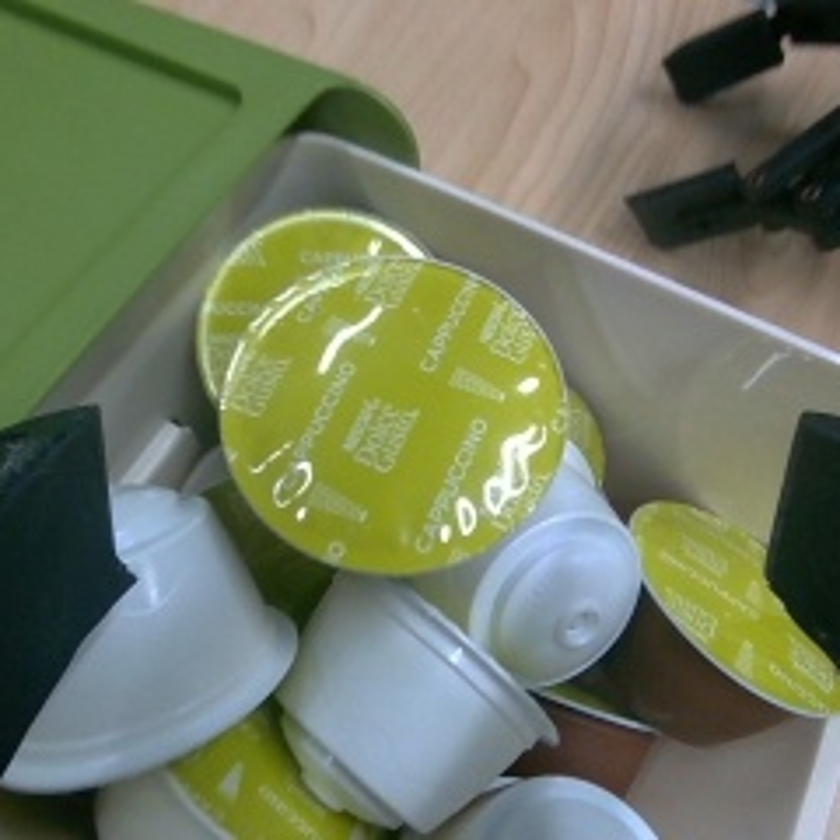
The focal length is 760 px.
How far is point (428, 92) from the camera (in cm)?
32.2
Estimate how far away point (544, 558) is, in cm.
13.2
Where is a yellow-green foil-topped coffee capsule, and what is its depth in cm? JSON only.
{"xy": [393, 393], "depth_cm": 11.6}
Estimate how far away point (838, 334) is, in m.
0.263
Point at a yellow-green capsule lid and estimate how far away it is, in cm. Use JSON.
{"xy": [708, 586], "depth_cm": 15.2}
